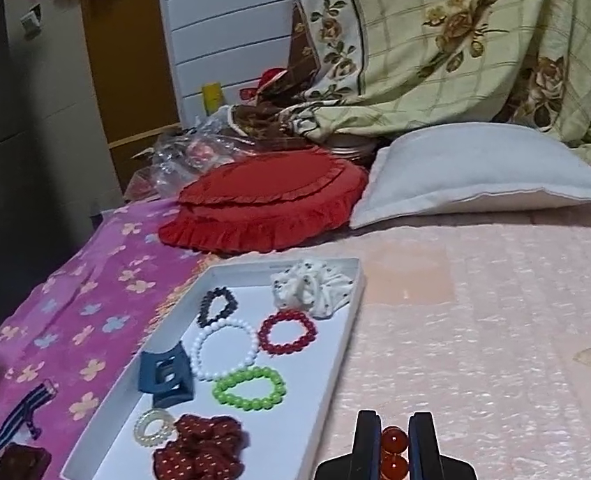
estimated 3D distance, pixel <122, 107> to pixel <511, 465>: 1.6m
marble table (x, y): no marble table visible
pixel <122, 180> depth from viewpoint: 1.6m
